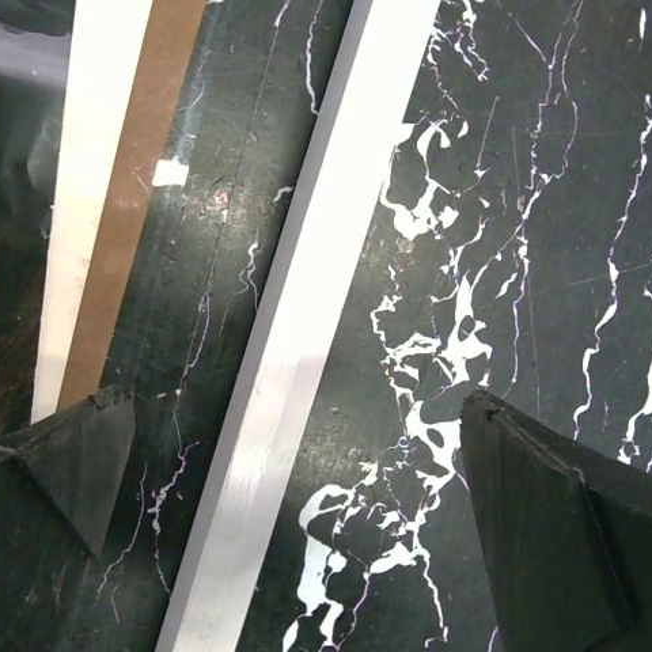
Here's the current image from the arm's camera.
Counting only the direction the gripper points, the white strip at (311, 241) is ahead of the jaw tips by 2.4 inches.
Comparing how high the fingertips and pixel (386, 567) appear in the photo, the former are higher.
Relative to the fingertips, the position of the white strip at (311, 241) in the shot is higher.
